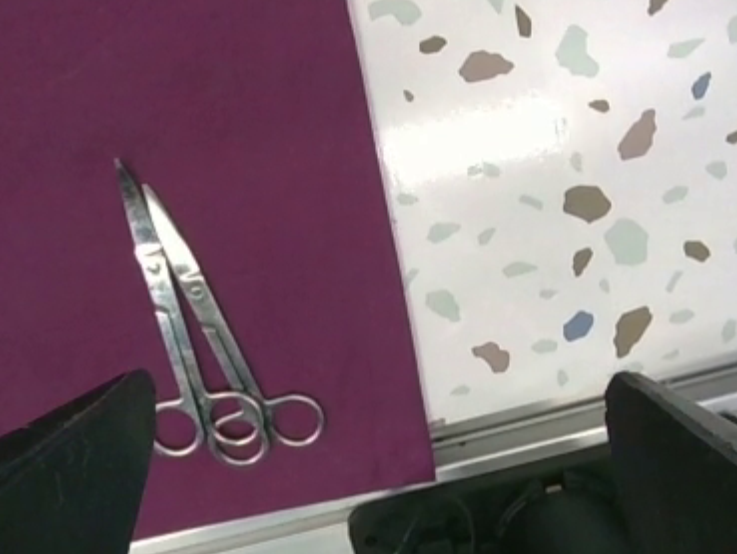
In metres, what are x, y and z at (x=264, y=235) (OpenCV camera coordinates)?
(-0.042, -0.017, 0.325)

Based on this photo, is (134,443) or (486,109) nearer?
(134,443)

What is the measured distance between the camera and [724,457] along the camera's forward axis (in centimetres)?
9.8

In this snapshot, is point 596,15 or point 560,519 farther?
point 560,519

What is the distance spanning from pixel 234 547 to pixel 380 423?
99mm

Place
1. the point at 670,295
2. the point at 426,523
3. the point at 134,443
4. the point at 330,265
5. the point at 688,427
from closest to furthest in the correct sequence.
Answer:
the point at 688,427 < the point at 134,443 < the point at 330,265 < the point at 670,295 < the point at 426,523

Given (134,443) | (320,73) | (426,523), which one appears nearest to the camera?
(134,443)

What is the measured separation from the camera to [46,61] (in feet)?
0.964

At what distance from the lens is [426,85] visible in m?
0.310

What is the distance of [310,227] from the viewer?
0.325m

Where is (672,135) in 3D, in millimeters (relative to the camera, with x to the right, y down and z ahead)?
(127, -59, 325)

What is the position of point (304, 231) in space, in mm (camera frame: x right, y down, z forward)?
(-26, -19, 325)

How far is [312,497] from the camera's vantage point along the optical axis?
0.372m

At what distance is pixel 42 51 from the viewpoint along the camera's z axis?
0.292m

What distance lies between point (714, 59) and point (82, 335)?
284mm

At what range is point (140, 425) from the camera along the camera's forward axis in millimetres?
141

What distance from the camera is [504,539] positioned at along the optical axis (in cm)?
36.5

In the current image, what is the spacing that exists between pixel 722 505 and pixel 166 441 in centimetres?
29.5

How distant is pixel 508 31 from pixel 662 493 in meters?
0.227

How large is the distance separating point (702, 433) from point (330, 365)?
0.818 feet

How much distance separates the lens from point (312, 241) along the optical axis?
327 millimetres

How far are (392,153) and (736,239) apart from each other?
0.159 meters
